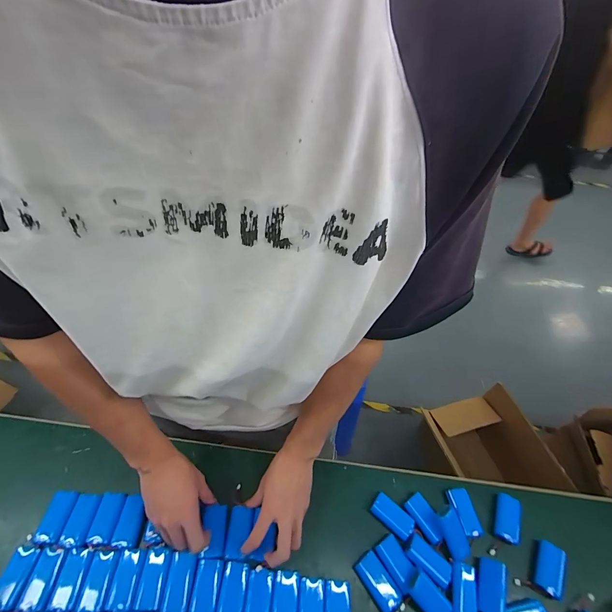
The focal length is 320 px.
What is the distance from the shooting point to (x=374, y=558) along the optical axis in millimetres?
481

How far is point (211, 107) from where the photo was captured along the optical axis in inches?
6.33

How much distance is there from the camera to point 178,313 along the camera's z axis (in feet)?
0.91

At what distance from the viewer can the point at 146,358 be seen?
0.31 metres

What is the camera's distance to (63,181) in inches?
7.00

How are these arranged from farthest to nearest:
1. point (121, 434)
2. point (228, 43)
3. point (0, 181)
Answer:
point (121, 434)
point (0, 181)
point (228, 43)

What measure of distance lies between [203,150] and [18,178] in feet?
0.33

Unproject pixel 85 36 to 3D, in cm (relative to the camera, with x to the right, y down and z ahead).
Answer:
(-9.5, -11.6, 13.7)

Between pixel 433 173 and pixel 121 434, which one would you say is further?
pixel 121 434

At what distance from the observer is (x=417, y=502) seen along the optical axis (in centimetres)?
53.3

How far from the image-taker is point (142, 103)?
0.16m

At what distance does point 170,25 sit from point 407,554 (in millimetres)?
642

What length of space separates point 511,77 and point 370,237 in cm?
11.6

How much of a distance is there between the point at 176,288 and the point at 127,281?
35 millimetres

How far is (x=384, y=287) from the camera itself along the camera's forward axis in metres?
0.28

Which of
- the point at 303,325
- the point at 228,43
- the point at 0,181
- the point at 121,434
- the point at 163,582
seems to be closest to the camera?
the point at 228,43

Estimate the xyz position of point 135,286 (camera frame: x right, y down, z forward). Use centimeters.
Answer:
(-13.3, -1.5, 24.7)

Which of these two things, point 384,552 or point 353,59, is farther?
point 384,552

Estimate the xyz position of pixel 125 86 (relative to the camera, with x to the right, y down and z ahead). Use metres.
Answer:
(-0.086, -0.105, 0.151)

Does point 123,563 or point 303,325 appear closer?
point 303,325

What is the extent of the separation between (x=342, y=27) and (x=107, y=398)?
41.6 centimetres

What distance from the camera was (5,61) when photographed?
139 mm

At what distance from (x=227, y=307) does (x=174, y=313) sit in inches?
1.79
